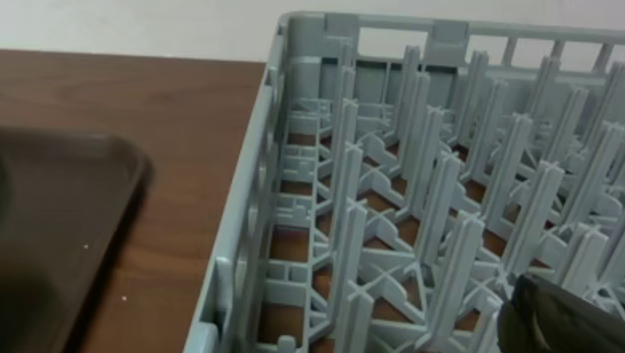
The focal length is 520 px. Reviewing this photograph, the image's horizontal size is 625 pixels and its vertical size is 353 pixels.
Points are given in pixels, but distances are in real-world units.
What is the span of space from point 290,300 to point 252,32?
355 mm

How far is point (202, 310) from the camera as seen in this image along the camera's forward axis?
0.600ft

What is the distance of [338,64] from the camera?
1.510 feet

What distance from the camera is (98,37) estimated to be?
0.57 metres

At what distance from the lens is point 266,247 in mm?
329

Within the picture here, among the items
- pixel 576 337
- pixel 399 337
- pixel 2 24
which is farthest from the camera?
pixel 2 24

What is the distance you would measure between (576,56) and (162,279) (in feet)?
1.37

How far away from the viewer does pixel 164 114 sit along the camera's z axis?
0.48 meters

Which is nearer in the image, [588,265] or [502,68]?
[588,265]

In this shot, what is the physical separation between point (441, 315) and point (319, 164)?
161 millimetres

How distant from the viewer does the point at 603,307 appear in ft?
1.06

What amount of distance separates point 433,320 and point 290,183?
6.09 inches

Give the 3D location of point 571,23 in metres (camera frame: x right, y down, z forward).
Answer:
(0.269, -0.162, 0.573)

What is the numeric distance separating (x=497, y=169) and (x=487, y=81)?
123 mm

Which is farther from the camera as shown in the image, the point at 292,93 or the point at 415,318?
the point at 292,93

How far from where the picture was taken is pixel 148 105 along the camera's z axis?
0.49 metres

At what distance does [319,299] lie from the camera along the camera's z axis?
0.996 ft

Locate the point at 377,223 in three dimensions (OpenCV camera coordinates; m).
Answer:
(0.041, 0.030, 0.357)

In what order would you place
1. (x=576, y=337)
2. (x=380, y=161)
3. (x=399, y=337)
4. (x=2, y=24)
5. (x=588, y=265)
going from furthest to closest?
(x=2, y=24)
(x=380, y=161)
(x=399, y=337)
(x=588, y=265)
(x=576, y=337)

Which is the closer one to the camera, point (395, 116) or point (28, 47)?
point (395, 116)

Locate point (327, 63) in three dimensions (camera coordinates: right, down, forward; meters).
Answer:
(0.012, -0.101, 0.463)

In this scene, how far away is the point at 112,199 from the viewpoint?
0.37m

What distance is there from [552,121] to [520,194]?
0.10 m
